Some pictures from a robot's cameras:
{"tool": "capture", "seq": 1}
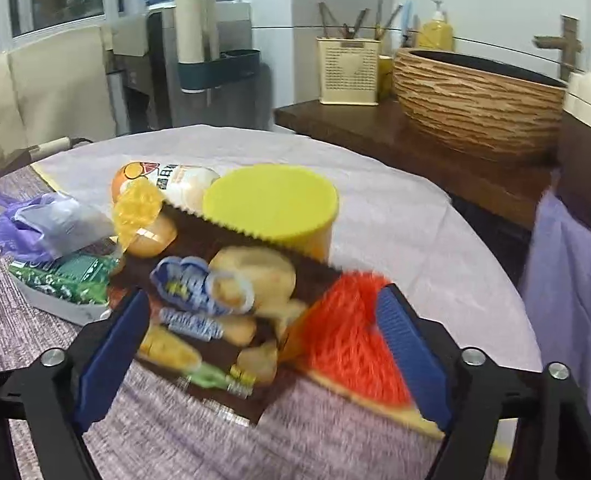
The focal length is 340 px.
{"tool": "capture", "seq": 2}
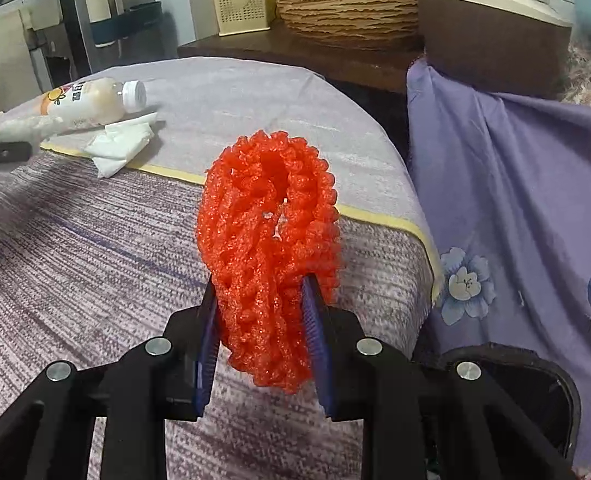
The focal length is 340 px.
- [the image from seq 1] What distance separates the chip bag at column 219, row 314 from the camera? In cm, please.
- 15.4 centimeters
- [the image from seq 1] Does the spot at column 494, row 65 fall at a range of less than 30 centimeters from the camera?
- No
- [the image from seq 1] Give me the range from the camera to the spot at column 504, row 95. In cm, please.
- 37.3 centimeters
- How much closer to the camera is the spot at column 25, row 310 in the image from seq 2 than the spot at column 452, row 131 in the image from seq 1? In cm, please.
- 30.0 centimeters
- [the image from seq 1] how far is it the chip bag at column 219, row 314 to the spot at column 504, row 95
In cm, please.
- 45.9 centimeters
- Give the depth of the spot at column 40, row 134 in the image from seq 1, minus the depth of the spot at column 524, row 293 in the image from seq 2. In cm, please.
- 34.5 centimeters
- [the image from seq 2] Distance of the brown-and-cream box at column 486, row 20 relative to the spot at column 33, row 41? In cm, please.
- 118.6 centimeters
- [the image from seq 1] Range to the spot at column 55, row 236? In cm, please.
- 19.2 centimeters
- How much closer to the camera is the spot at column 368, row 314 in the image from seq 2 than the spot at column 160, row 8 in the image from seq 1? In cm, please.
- 38.4 centimeters
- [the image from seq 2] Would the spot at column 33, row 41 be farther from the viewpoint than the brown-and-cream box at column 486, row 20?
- Yes
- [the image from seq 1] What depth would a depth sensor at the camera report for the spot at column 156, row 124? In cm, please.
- 72.4 centimeters
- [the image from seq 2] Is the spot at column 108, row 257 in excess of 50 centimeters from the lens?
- No
